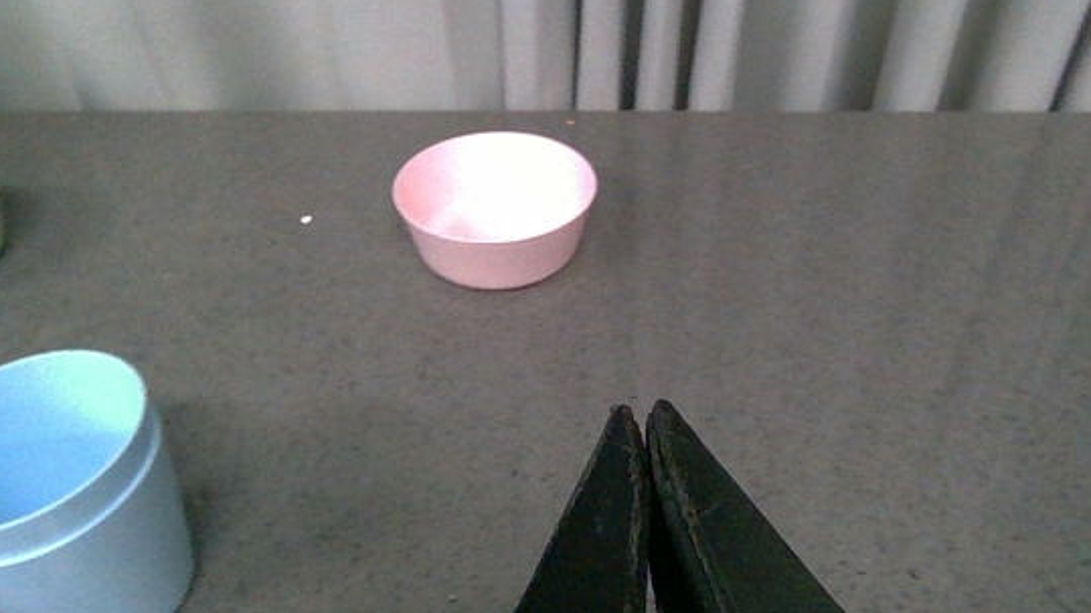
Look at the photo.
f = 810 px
**Question:** Suppose the pink bowl at 490,205 doesn't move. Would the cup at 55,506 have to travel farther from the camera or closer to the camera to reach it?
1. closer
2. farther
**Answer:** 2

**Question:** If the robot picked up the cup at 55,506, would it need to carry it left or right to reach the pink bowl at 490,205?
1. right
2. left
**Answer:** 1

**Question:** To reach the pink bowl at 490,205 in this image, which way should the cup at 55,506 go vertically?
1. up
2. down
**Answer:** 1

**Question:** Is the pink bowl at 490,205 more than 0.081 m wide from edge to edge?
1. No
2. Yes
**Answer:** 2

